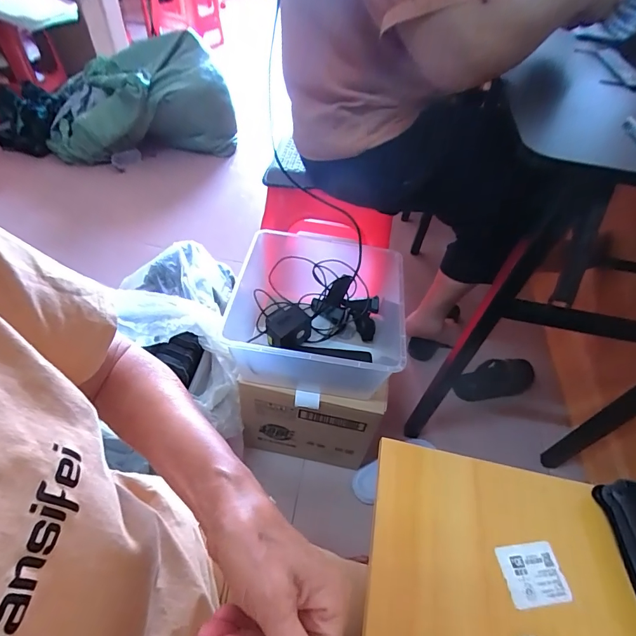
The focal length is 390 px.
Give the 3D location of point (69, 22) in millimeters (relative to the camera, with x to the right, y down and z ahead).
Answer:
(-1170, -1391, 1825)

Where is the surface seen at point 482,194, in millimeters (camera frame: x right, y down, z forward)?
(337, -254, 797)

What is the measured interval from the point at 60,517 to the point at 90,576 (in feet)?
0.13

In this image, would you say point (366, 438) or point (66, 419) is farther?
point (366, 438)

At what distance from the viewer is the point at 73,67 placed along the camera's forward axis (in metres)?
1.85

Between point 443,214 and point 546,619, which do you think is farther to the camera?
point 443,214

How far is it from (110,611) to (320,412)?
52.8 cm

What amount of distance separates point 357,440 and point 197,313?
41.5 cm

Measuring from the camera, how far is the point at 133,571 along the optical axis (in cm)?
24.3

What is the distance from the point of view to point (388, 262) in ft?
2.62

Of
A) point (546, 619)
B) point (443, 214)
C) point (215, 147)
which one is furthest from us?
point (215, 147)

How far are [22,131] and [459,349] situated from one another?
1.78 metres

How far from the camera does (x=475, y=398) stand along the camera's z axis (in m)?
1.10

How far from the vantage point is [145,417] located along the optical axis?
0.977ft

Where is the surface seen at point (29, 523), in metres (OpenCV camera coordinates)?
(-0.134, 0.095, 0.179)

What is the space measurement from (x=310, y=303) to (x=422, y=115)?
0.41 m

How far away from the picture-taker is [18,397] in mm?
194

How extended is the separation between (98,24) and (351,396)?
2.39 meters

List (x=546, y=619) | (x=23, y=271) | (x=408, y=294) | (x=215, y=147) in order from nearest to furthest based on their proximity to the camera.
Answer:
(x=23, y=271)
(x=546, y=619)
(x=408, y=294)
(x=215, y=147)

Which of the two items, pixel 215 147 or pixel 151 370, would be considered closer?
pixel 151 370

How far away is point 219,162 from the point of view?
180.2 cm

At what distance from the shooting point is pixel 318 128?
2.346ft

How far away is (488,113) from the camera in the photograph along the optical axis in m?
0.64
